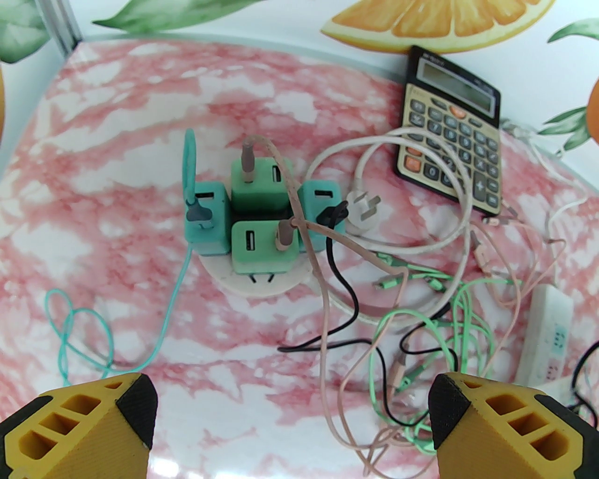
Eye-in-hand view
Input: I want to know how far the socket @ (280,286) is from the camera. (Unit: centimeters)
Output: Approximately 23.8 centimeters.
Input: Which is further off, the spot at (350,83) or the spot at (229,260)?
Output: The spot at (350,83) is farther.
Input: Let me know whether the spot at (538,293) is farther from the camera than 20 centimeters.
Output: yes
